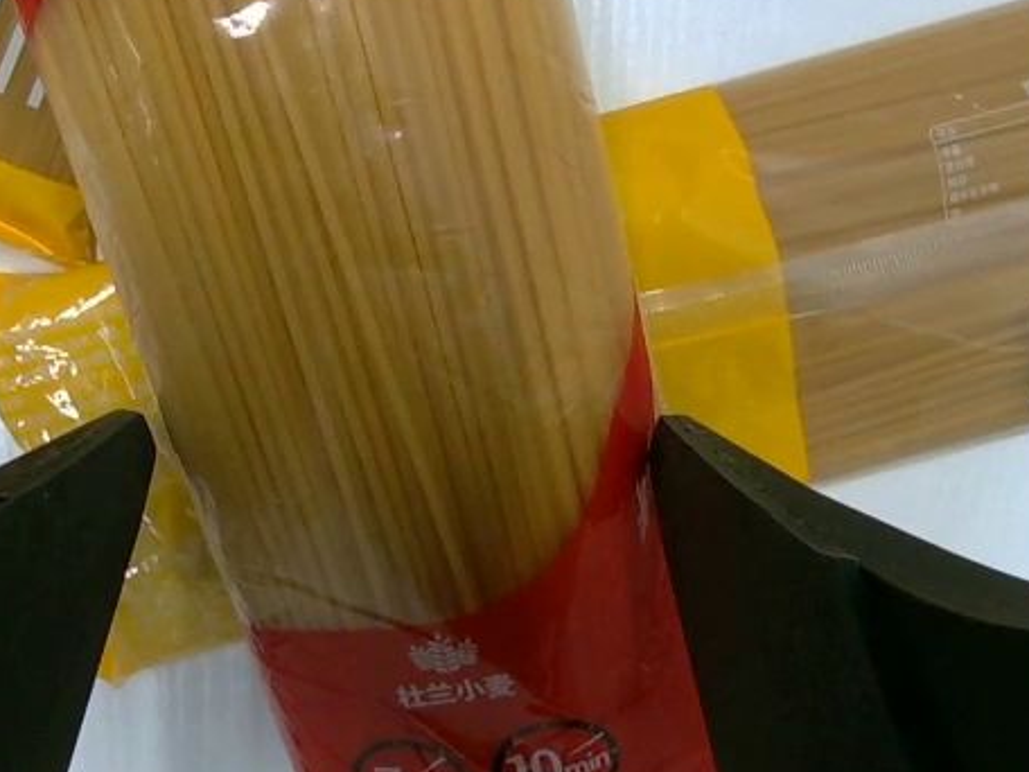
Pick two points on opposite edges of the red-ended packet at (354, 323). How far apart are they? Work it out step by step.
Real size ≈ 7.3 cm
Edges: (149, 368), (625, 264)
Apparent size = √((625 - 149)² + (368 - 264)²) = 487 px
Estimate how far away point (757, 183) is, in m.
0.158
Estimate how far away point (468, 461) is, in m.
0.126
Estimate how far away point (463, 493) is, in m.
0.127
